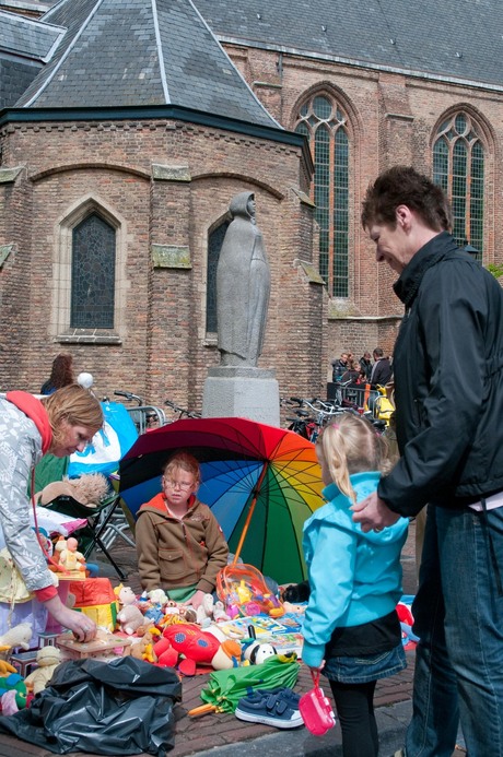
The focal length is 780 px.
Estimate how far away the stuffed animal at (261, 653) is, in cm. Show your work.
Endpoints: (244, 653), (275, 653)
Real span ≈ 17.2 cm
Span in the image = 275 − 244 = 31 px
Distance from the camera = focal length × real span ÷ span in the image = 780 × 17.2 ÷ 31 = 432.8 cm
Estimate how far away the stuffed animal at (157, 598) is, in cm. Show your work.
Endpoints: (148, 597), (167, 597)
Real span ≈ 12.2 cm
Span in the image = 167 − 148 = 19 px
Distance from the camera = focal length × real span ÷ span in the image = 780 × 12.2 ÷ 19 = 500.8 cm
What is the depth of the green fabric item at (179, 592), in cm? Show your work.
Endpoints: (166, 595), (196, 590)
Real span ≈ 20.0 cm
Span in the image = √((196 − 166)² + (595 − 590)²) = 30 px
Distance from the camera = focal length × real span ÷ span in the image = 780 × 20.0 ÷ 30 = 520.0 cm
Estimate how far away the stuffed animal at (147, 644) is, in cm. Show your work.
Endpoints: (151, 626), (151, 663)
Real span ≈ 19.8 cm
Span in the image = 663 − 626 = 37 px
Distance from the camera = focal length × real span ÷ span in the image = 780 × 19.8 ÷ 37 = 417.4 cm
